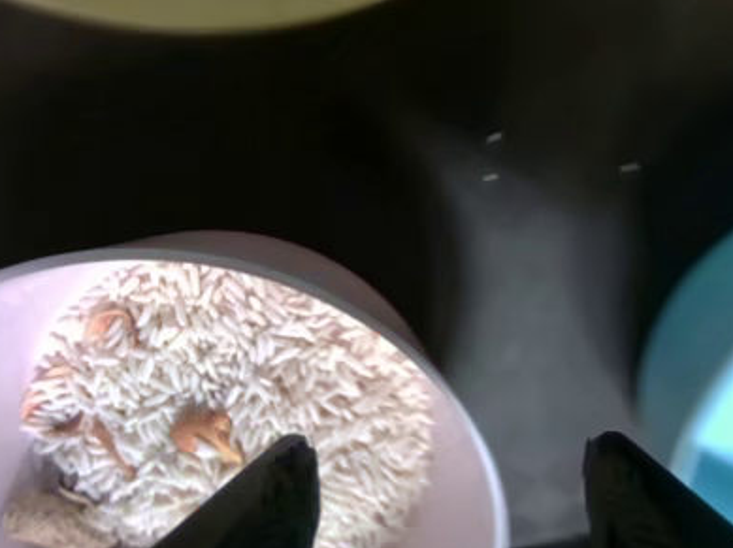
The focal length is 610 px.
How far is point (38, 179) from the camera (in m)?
0.13
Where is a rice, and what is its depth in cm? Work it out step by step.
Pixel: (234, 345)
Opposite edges: (39, 380), (429, 458)
Span in the image = sqrt((429 - 39)^2 + (458 - 380)^2) = 398 px
Physical span ≈ 8.8 cm
Distance = focal length * physical span / span in the image = 610 * 8.8 / 398 = 13.5 cm
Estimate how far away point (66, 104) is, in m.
0.12
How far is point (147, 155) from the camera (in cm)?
12.8
